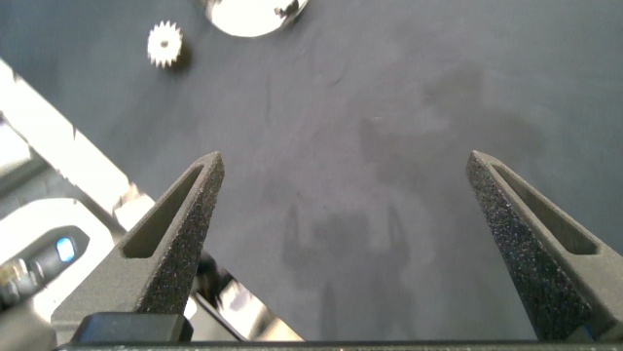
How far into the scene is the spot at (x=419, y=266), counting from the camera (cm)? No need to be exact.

Approximately 33 cm.

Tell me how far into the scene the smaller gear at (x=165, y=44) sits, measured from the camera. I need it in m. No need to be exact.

Around 0.37 m.

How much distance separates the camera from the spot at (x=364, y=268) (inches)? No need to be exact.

It's about 13 in away.

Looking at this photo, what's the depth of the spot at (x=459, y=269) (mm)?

Close to 322 mm.

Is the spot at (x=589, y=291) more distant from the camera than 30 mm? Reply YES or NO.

YES

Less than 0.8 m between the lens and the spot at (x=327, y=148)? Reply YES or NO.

YES

